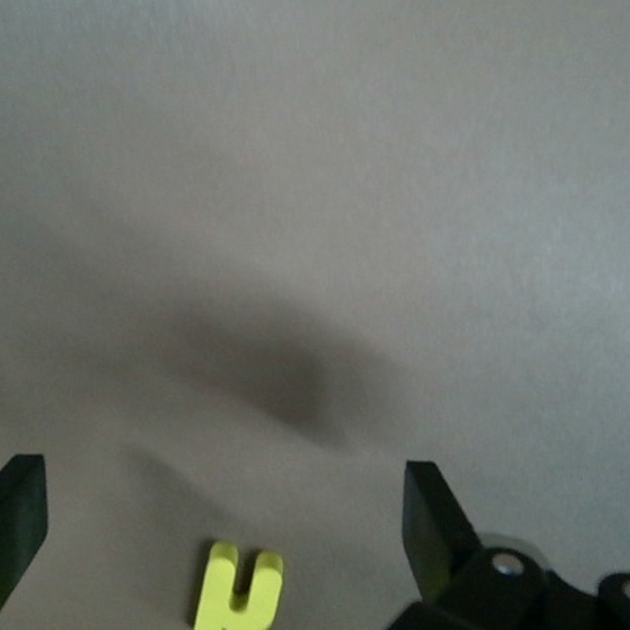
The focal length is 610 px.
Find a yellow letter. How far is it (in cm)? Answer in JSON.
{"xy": [267, 583], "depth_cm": 17.9}
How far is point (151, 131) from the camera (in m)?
0.167
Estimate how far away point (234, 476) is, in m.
0.184
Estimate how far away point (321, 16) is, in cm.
16.0
